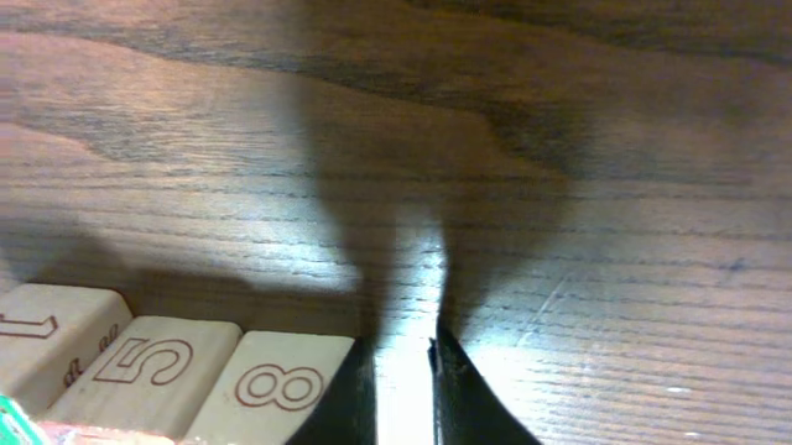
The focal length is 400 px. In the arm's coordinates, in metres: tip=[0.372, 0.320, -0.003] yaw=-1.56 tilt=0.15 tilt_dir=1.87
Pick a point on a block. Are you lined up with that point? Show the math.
Block: at (141, 389)
Where the gripper would land: (394, 353)
Error right in the image: about -0.052 m
Error up in the image: about 0.002 m
Image right, in the arm's axes = (cos(yaw), sin(yaw)) = (cos(-1.56), sin(-1.56)) = (0.011, -1.000)
Image up, in the arm's axes = (-sin(yaw), cos(yaw)) = (1.000, 0.011)
Move = error right * image right + error up * image up = -0.052 * (0.011, -1.000) + 0.002 * (1.000, 0.011) = (0.001, 0.052) m
Goal = tip + move = (0.372, 0.320) + (0.001, 0.052) = (0.373, 0.372) m
Distance to move = sqrt(0.001^2 + 0.052^2) = 0.052 m
Lined up (within 0.02 m)? 0.052 >= 0.02, so no
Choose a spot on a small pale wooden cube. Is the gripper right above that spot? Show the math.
Small pale wooden cube: at (62, 320)
Where the gripper would land: (394, 353)
Error right in the image: about -0.077 m
Error up in the image: about 0.010 m
Image right, in the arm's axes = (cos(yaw), sin(yaw)) = (cos(-1.56), sin(-1.56)) = (0.011, -1.000)
Image up, in the arm's axes = (-sin(yaw), cos(yaw)) = (1.000, 0.011)
Move = error right * image right + error up * image up = -0.077 * (0.011, -1.000) + 0.010 * (1.000, 0.011) = (0.009, 0.077) m
Goal = tip + move = (0.372, 0.320) + (0.009, 0.077) = (0.381, 0.397) m
Distance to move = sqrt(0.009^2 + 0.077^2) = 0.078 m
Lined up (within 0.02 m)? 0.078 >= 0.02, so no
